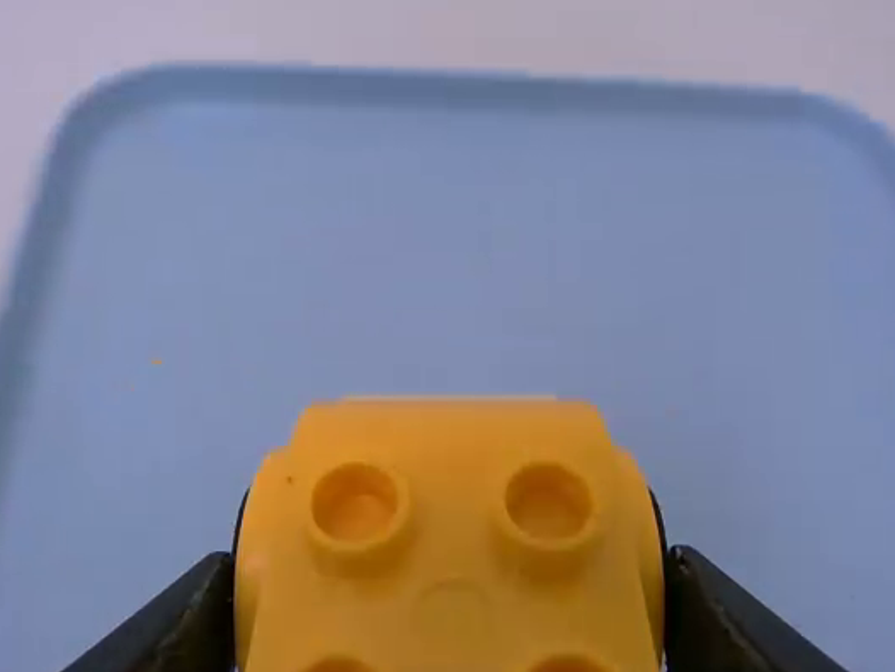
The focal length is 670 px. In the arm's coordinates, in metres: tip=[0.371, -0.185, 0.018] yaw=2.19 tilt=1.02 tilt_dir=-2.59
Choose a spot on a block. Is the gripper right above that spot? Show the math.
Block: pixel (451, 611)
Going straight down, the gripper lands at: (454, 589)
Offset right in the picture ≈ -0.002 m
Offset up in the picture ≈ -0.007 m
Picture right, in the arm's axes = (cos(yaw), sin(yaw)) = (cos(2.19), sin(2.19)) = (-0.580, 0.814)
Picture up, in the arm's axes = (-sin(yaw), cos(yaw)) = (-0.814, -0.580)
Move = offset right × picture right + offset up × picture up = -0.002 × (-0.580, 0.814) + (-0.007) × (-0.814, -0.580) = (0.007, 0.002) m
Goal = tip + move = (0.371, -0.185) + (0.007, 0.002) = (0.378, -0.183) m
Length of the move = √(0.007² + 0.002²) = 0.007 m
Lined up (within 0.02 m)? 0.007 < 0.02, so yes
